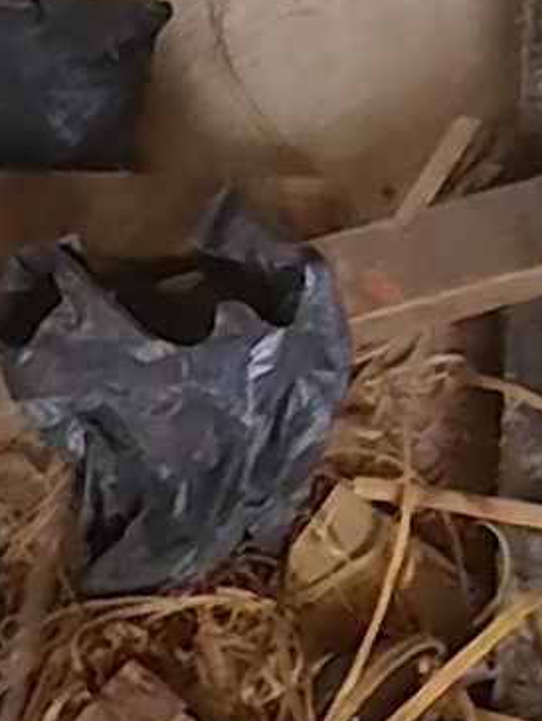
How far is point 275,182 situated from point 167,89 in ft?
0.41

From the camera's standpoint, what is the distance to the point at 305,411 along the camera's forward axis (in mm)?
647

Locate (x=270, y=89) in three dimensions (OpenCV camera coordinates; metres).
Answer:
(-0.001, -0.204, 0.867)

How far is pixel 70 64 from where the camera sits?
0.81m

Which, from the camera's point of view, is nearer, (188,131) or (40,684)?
(40,684)

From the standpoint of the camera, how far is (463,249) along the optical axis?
0.72 metres

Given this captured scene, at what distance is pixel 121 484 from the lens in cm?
67.5

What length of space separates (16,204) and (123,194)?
0.07m

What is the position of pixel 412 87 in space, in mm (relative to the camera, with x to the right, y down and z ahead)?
(107, -208, 877)

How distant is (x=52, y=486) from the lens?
74.6 cm

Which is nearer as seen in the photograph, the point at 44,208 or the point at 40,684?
the point at 40,684

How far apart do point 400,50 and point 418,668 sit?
1.573ft

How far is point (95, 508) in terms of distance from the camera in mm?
688

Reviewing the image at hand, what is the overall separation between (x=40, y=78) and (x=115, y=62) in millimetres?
54

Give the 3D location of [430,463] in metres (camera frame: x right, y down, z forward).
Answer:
(0.104, 0.067, 0.765)

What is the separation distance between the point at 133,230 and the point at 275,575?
0.25 meters

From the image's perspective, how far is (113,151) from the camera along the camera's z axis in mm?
824

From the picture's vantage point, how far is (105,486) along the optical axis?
0.68 metres

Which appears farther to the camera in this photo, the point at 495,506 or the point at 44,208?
the point at 44,208

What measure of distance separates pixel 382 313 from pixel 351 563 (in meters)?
0.15

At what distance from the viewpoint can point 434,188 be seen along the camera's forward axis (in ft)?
2.69
